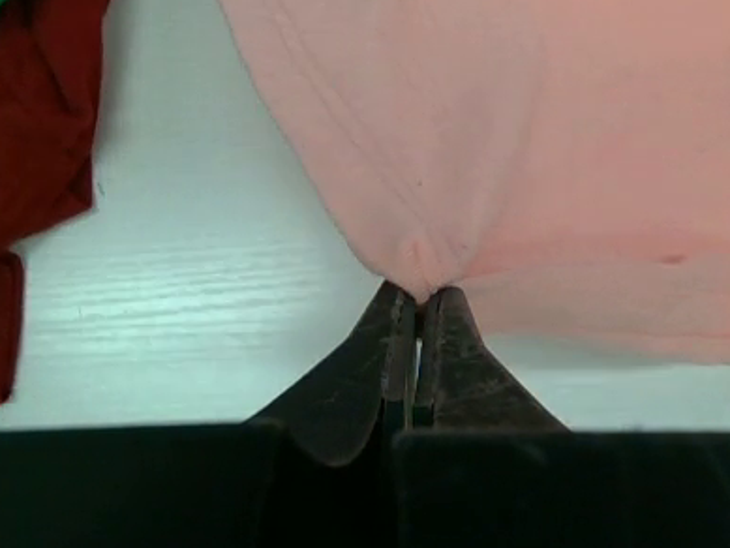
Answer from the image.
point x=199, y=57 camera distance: 0.372 meters
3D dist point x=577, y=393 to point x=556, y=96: 0.150 meters
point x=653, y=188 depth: 0.343 meters
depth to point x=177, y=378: 0.361 meters
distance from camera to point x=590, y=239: 0.344 meters
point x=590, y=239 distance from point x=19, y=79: 0.266 meters
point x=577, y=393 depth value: 0.371 meters
